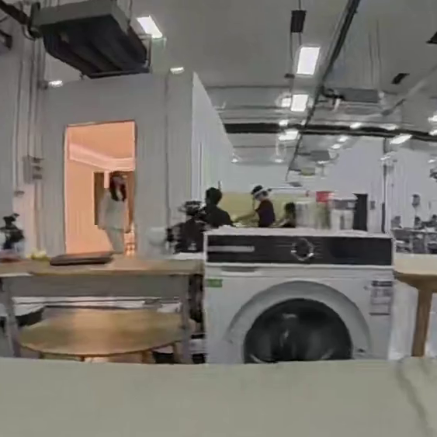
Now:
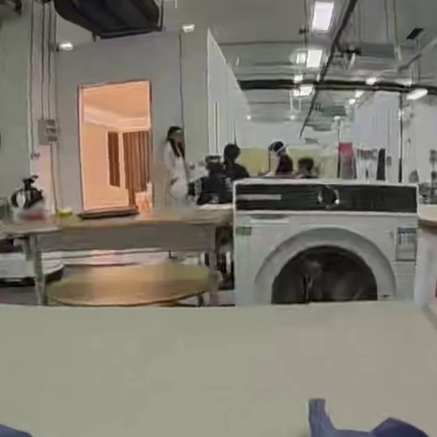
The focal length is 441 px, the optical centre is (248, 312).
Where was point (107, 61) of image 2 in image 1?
[94, 101]
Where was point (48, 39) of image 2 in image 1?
[37, 77]
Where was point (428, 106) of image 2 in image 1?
[411, 151]
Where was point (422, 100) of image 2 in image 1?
[405, 145]
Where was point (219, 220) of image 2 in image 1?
[192, 271]
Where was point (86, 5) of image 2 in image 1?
[75, 43]
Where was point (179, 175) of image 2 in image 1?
[157, 221]
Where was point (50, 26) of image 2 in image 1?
[39, 63]
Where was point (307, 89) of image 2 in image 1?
[292, 133]
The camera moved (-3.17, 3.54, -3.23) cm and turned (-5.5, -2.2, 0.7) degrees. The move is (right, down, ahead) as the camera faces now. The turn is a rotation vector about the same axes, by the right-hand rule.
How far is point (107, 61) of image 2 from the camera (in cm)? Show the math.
In image 1: (94, 101)
Lens distortion: too large to triangulate
Depth ≈ 561.8 cm
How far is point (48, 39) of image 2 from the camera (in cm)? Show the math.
In image 1: (37, 77)
Lens distortion: too large to triangulate
Depth ≈ 528.7 cm
